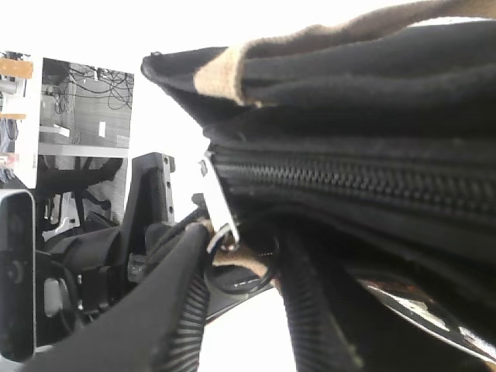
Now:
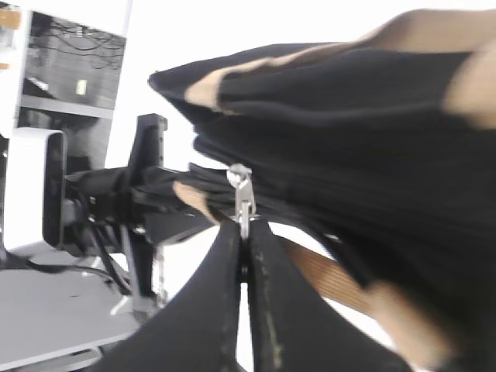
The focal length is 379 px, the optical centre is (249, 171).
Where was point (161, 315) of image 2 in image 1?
on the gripper
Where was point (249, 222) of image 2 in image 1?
moved
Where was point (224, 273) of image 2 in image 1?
on the gripper
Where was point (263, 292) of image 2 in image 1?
on the gripper
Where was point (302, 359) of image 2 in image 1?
on the gripper
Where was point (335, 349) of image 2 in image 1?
on the gripper
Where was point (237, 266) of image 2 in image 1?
on the gripper
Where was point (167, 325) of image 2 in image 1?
on the gripper
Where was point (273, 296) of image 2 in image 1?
on the gripper
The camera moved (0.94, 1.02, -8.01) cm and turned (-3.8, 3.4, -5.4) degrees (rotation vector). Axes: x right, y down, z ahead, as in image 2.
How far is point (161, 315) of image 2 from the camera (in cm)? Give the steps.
In image 1: it moves with the camera, so can't triangulate
Estimated depth ≈ 7.1 cm
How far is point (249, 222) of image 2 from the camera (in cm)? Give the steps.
In image 1: it moved, so can't triangulate
Estimated depth ≈ 11.5 cm
